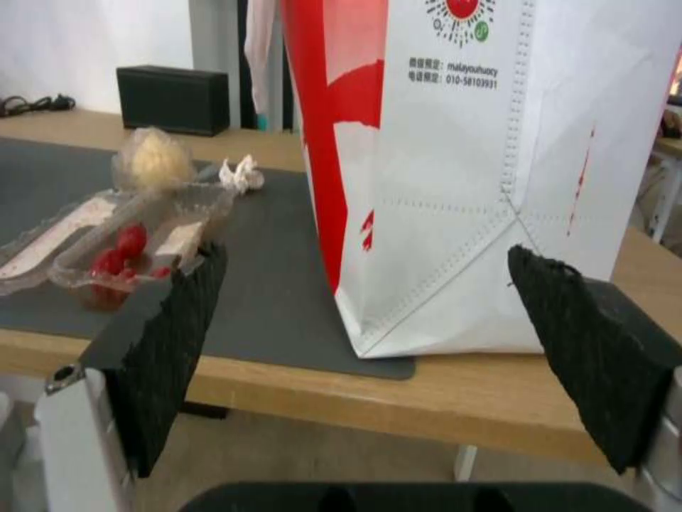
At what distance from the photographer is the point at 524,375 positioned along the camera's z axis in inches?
10.85

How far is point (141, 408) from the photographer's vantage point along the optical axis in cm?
7.5

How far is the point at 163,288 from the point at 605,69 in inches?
10.57

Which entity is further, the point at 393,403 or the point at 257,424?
the point at 257,424

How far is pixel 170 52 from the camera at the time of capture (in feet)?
2.768

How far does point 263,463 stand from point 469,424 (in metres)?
1.023

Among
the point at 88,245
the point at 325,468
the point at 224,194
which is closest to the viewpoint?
the point at 88,245

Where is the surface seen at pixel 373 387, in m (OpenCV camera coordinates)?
(0.021, 0.073, 0.256)

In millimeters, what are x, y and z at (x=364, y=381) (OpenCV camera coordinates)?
(15, 70, 260)

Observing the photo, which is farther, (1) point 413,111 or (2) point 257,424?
(2) point 257,424

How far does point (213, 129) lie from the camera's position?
2.536 feet

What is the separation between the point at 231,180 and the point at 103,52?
2.106 ft

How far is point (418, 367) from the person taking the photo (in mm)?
273

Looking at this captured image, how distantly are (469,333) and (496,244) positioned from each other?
0.183ft

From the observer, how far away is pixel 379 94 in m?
0.225

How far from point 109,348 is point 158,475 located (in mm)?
1219

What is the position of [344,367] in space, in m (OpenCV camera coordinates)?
(0.000, 0.064, 0.267)

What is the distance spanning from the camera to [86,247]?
30.2 cm

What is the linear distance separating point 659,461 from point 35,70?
1257mm

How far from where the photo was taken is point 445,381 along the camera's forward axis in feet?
0.873

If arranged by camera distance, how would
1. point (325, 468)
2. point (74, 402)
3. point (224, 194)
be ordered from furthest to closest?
1. point (325, 468)
2. point (224, 194)
3. point (74, 402)

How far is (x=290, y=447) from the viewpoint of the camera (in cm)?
116.7

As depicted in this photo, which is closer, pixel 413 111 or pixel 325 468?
pixel 413 111
